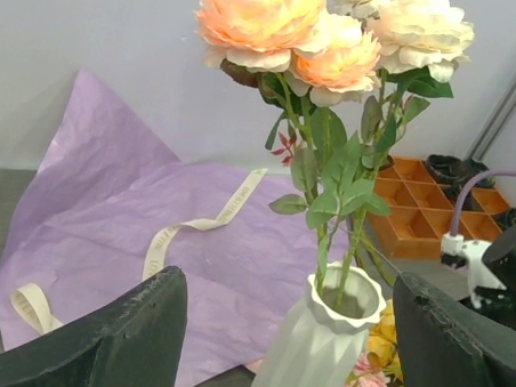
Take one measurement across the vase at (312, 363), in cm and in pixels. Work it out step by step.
Physical size ≈ 7.4 cm
Endpoints: (273, 342), (345, 382)
Size in the image = √((345 - 273)² + (382 - 342)²) = 82 px
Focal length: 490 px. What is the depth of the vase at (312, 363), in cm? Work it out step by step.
Depth = focal length · physical size / size in the image = 490 · 7.4 / 82 = 44.2 cm
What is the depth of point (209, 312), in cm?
64.9
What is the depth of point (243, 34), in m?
0.252
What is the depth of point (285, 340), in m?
0.442
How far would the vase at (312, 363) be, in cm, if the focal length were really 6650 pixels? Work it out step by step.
Depth = focal length · physical size / size in the image = 6650 · 7.4 / 82 = 600.1 cm
